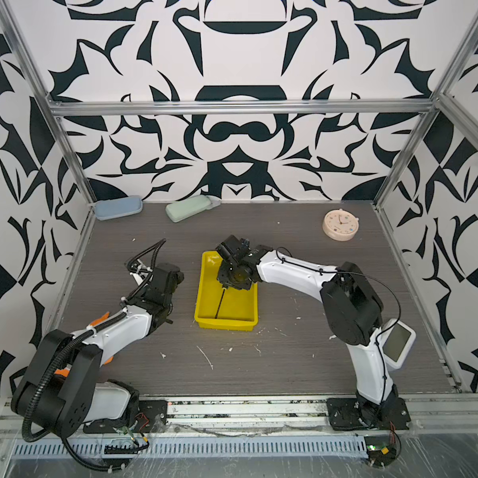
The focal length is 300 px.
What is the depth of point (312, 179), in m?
1.198
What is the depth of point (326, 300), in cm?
53.6
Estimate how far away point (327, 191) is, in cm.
124.3
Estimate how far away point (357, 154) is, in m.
1.110
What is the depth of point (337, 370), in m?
0.830
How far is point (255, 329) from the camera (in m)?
0.904
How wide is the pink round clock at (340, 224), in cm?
13.0
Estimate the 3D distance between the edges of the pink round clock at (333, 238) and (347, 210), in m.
0.140
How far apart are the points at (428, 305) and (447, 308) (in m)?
0.083
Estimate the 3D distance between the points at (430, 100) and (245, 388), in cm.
102.3
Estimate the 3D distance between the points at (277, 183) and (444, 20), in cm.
72.7
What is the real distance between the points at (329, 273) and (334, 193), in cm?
76.5
